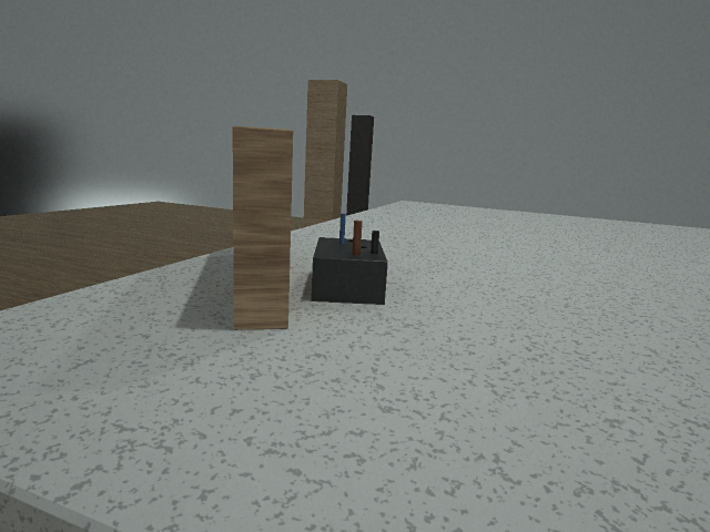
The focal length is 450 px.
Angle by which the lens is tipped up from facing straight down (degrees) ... 76
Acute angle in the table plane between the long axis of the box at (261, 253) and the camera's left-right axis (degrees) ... 78
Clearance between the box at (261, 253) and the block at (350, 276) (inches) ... 0.7
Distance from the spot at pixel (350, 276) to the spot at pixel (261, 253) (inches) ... 3.2
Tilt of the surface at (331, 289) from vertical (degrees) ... 0
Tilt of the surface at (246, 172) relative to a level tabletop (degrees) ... 90
